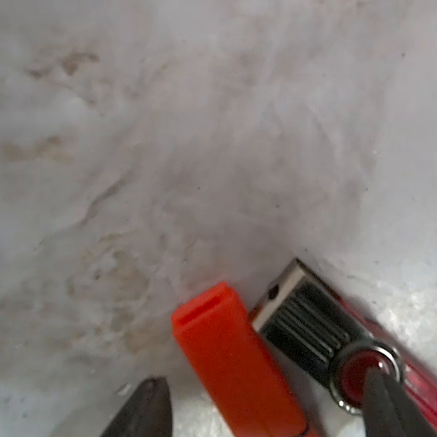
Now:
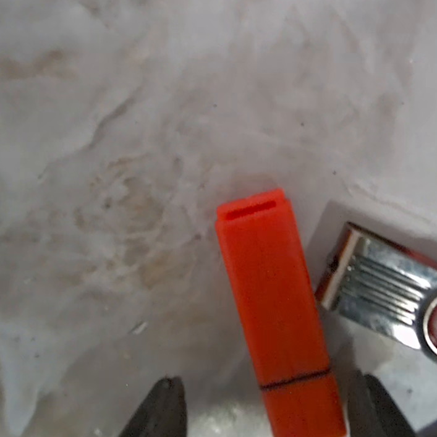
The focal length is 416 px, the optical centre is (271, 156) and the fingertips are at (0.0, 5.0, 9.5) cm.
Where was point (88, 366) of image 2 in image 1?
[74, 425]
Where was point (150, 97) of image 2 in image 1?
[140, 180]
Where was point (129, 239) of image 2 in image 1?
[116, 307]
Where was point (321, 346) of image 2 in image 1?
[295, 408]
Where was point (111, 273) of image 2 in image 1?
[98, 339]
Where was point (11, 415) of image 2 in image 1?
out of view
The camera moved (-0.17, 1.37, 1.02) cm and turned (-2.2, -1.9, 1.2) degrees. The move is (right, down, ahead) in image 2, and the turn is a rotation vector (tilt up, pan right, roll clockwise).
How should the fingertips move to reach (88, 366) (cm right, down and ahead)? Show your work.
In image 1: (74, 425)
Lens distortion: small, but non-square pixels can throw off triangulation
Depth ≈ 9.7 cm
Right of the camera ≈ -4.2 cm
Down from the camera ≈ 4.6 cm
From the fingertips = (right, down, depth) − fingertips = (-4.2, 4.6, 9.7) − (0.0, 5.0, 9.5) = (-4.2, -0.4, 0.2) cm
If I closed now, would that point be between the fingertips? maybe
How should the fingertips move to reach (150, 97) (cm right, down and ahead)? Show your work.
In image 1: (140, 180)
Lens distortion: small, but non-square pixels can throw off triangulation
Depth ≈ 8.9 cm
Right of the camera = (x − centre x) × depth ÷ focal length = (150 − 271) × 8.9 ÷ 416 = -2.6 cm
Down from the camera = (y − centre y) × depth ÷ focal length = (97 − 156) × 8.9 ÷ 416 = -1.3 cm
From the fingertips = (right, down, depth) − fingertips = (-2.6, -1.3, 8.9) − (0.0, 5.0, 9.5) = (-2.6, -6.3, -0.6) cm
If I closed now, would that point be between the fingertips? no
